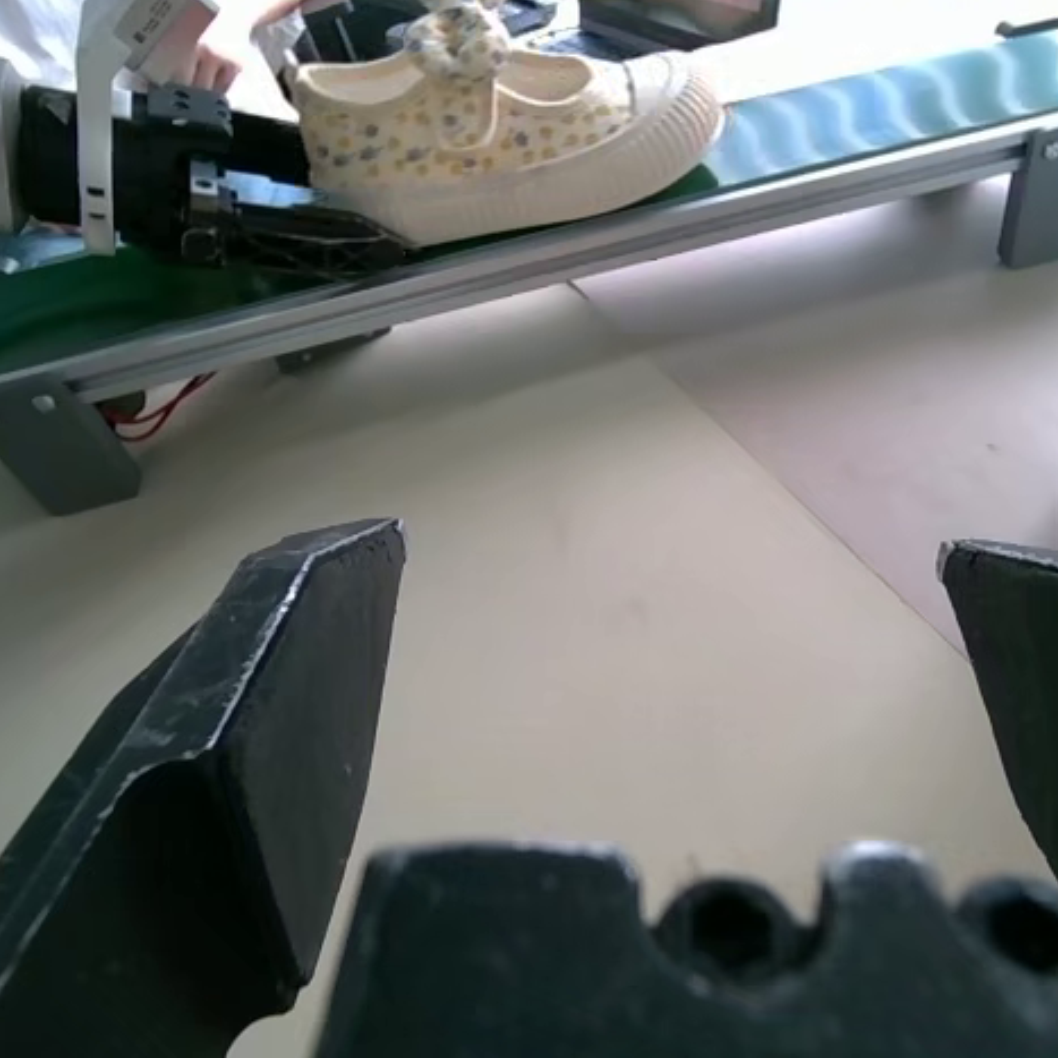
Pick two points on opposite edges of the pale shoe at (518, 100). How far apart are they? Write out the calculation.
True size ≈ 15.0 cm
Edge pixels: (304, 138), (694, 70)
Size in the image = √((694 - 304)² + (138 - 70)²) = 396 px
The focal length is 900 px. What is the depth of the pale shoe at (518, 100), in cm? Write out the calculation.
Distance = focal length × true size / size in the image = 900 × 15.0 / 396 = 34.1 cm
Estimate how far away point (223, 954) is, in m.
0.063
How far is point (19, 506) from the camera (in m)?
0.391
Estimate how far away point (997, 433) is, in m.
0.337
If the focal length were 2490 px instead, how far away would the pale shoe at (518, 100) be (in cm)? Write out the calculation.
Distance = focal length × true size / size in the image = 2490 × 15.0 / 396 = 94.3 cm
